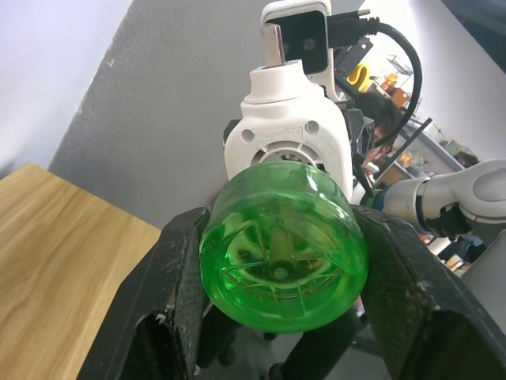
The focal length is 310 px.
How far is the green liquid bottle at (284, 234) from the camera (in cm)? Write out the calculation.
Physical size ≈ 4.9 cm
Opposite edges: (284, 161), (284, 332)
Size in the image = 332 - 161 = 171 px
Depth = focal length * physical size / size in the image = 310 * 4.9 / 171 = 8.9 cm
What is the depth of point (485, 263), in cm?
24.0
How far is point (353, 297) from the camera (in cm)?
8.3
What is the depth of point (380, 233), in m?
0.075
